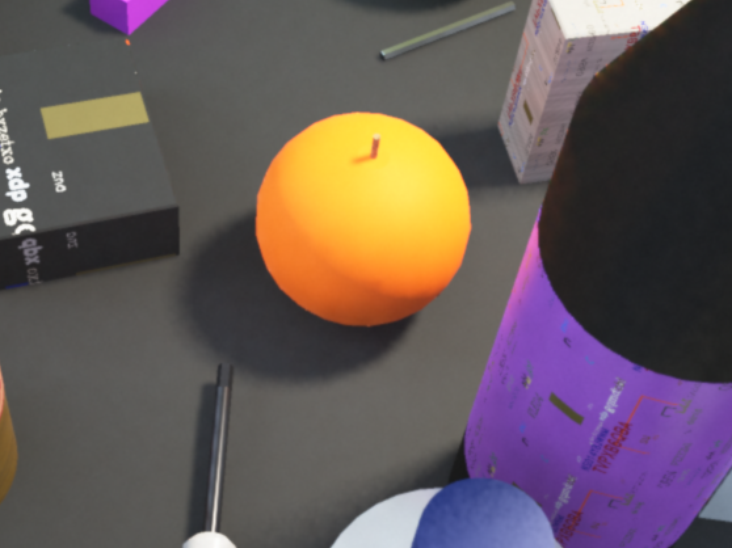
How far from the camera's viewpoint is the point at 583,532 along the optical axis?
38.8 centimetres

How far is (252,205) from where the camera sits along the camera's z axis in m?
0.522

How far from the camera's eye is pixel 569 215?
12.19 inches

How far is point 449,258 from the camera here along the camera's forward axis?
46.1 cm

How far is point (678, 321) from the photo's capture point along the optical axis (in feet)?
0.983

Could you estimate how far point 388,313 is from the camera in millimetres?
463

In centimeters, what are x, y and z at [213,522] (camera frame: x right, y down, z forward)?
(-4.9, 7.9, 43.2)

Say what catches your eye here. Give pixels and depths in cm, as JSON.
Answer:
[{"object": "box", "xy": [61, 163], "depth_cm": 48.4}]

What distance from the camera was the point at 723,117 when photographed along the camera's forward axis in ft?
0.890

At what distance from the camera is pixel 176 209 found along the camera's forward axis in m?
0.481

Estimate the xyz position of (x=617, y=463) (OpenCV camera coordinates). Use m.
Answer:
(0.065, 0.049, 0.353)
